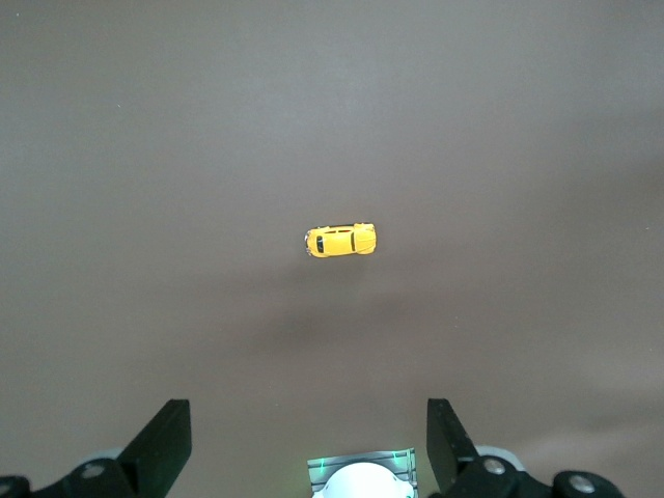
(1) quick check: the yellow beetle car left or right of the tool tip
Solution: right
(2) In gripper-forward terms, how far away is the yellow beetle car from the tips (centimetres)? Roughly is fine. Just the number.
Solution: 44
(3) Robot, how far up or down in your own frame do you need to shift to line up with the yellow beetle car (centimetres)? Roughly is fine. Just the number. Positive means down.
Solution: -5
